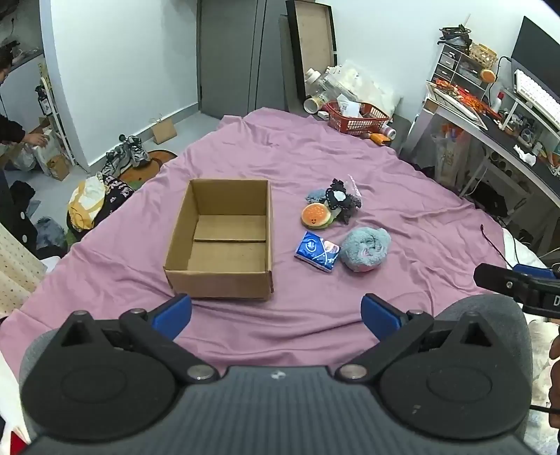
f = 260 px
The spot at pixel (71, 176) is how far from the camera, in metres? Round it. ~1.16 m
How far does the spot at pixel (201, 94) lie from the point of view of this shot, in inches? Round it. ~64 in
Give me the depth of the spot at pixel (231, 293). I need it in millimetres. ~386 mm
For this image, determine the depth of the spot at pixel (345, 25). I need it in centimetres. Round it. ~88 cm
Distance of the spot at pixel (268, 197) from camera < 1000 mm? yep
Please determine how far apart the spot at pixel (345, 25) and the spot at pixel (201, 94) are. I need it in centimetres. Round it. ~113 cm
